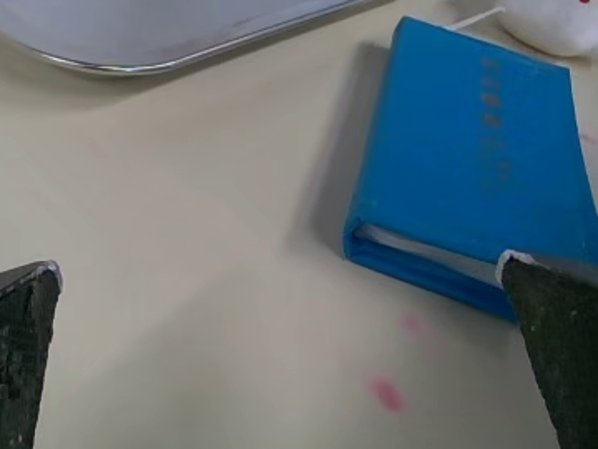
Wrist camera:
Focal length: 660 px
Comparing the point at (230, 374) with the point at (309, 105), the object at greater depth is the point at (309, 105).
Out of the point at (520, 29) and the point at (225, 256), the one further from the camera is the point at (520, 29).
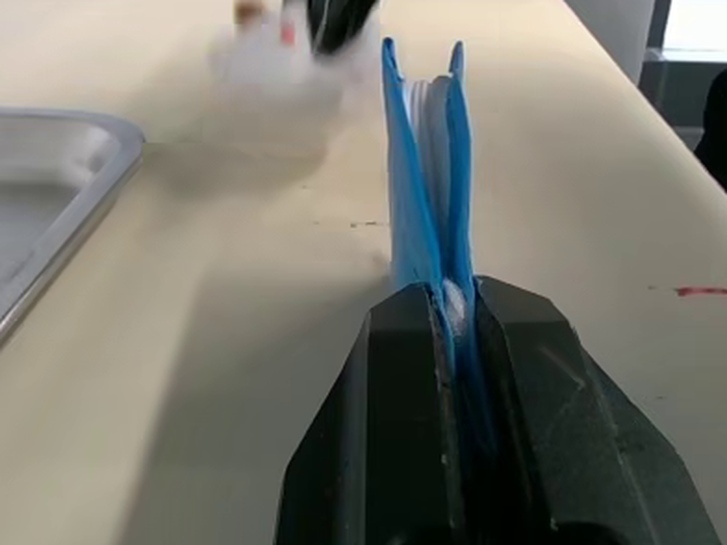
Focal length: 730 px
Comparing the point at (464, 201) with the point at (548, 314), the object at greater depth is the point at (464, 201).
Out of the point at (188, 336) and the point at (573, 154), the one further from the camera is the point at (573, 154).
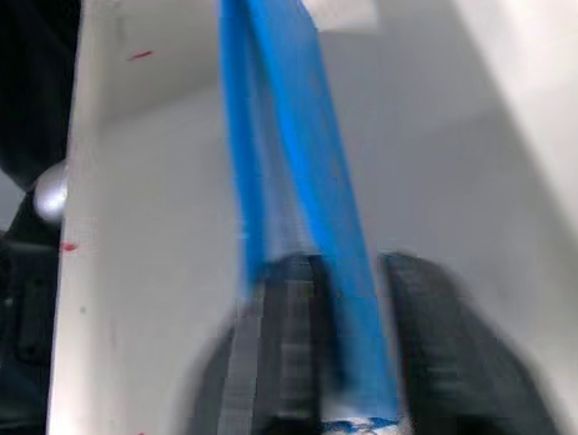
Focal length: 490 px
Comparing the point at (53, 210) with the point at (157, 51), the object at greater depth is the point at (53, 210).
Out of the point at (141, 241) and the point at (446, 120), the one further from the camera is the point at (141, 241).
